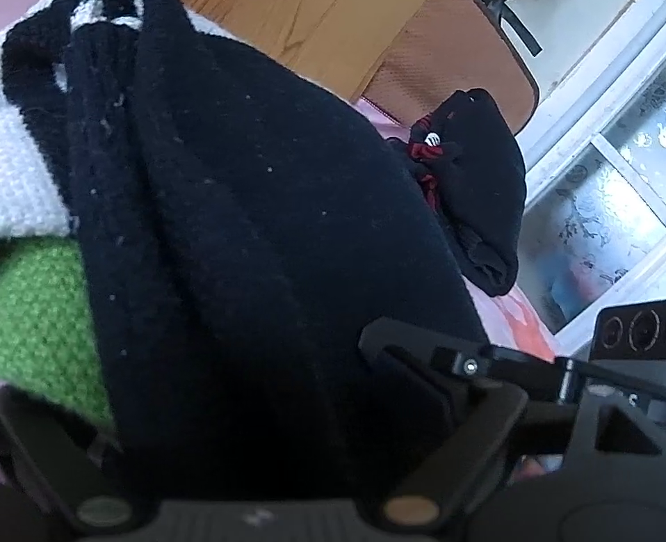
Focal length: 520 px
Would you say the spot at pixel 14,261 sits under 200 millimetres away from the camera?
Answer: Yep
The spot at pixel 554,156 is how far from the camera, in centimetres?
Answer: Around 80.1 centimetres
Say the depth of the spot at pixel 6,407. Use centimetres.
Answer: Around 7.9 centimetres
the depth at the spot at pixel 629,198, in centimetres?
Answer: Around 74.0 centimetres
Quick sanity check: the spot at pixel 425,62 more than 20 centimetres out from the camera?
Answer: Yep
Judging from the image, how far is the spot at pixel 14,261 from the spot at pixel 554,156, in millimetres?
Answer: Around 853 millimetres
